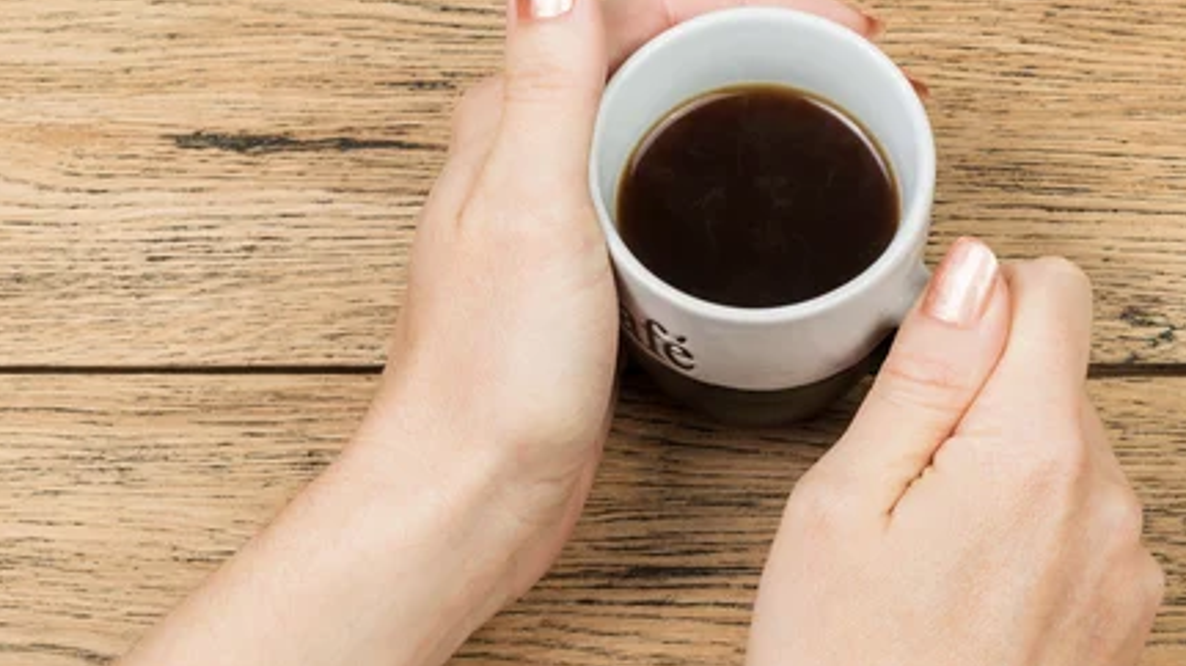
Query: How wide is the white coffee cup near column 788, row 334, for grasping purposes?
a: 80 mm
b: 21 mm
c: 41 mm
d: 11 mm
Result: a
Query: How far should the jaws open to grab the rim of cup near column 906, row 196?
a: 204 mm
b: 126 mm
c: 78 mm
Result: c
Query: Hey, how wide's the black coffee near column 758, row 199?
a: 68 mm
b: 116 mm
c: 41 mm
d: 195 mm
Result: a
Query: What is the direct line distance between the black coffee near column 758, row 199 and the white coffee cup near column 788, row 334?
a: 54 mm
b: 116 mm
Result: a
